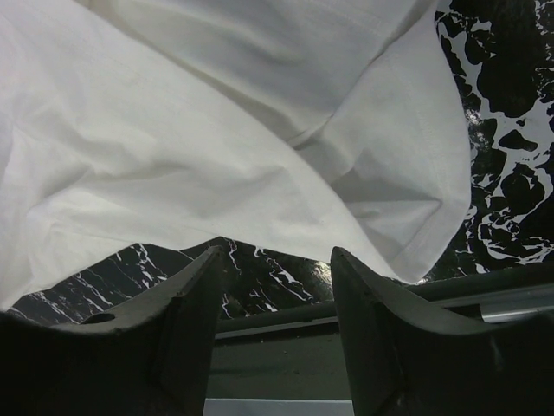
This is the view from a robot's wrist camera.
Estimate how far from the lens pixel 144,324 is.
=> roughly 6.9 cm
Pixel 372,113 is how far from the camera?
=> roughly 17.9 cm
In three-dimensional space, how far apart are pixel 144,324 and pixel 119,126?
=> roughly 18.4 cm
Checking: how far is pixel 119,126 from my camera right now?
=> roughly 21.7 cm
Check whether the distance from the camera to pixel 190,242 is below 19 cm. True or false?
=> false
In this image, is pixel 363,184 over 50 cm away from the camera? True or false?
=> false
